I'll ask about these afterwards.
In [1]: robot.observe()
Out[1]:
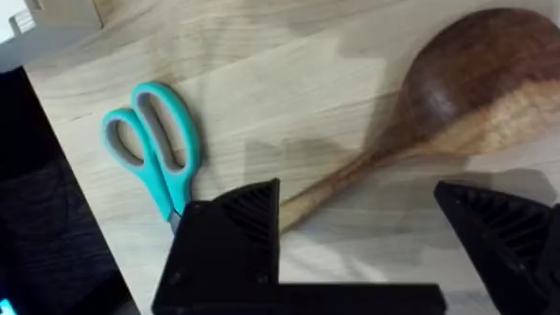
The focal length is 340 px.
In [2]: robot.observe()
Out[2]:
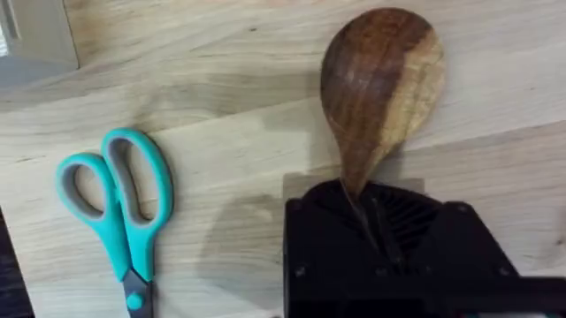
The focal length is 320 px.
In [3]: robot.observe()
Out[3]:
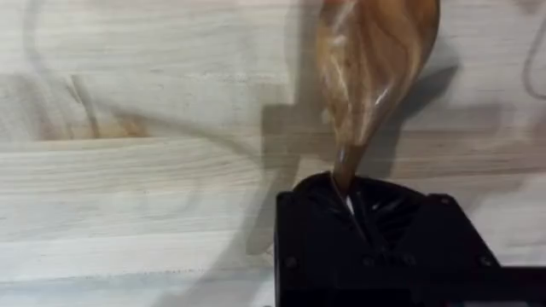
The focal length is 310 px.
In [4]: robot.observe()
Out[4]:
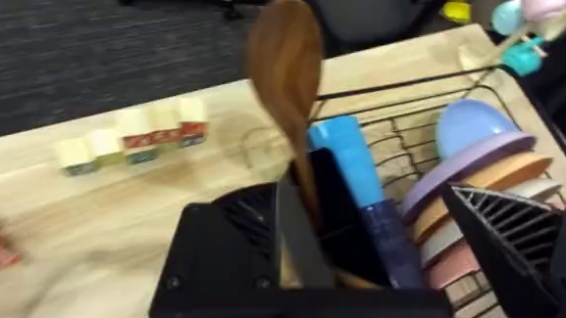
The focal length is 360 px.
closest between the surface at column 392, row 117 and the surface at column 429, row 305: The surface at column 429, row 305.
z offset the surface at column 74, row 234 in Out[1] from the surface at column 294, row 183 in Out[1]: 141.7 centimetres.
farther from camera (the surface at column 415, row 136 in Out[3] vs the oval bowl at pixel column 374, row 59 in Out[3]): The surface at column 415, row 136 in Out[3].
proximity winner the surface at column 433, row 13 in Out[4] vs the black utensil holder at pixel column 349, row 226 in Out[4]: The black utensil holder at pixel column 349, row 226 in Out[4].
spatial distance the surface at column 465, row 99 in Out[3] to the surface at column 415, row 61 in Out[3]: 9.5 centimetres.
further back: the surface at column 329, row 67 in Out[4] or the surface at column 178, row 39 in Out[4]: The surface at column 178, row 39 in Out[4].
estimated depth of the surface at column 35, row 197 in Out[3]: 24.2 centimetres.
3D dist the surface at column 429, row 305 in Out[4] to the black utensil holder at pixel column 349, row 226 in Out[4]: 23.7 centimetres.
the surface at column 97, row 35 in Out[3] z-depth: 19.1 centimetres.
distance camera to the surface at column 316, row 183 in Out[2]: 21.0 centimetres.
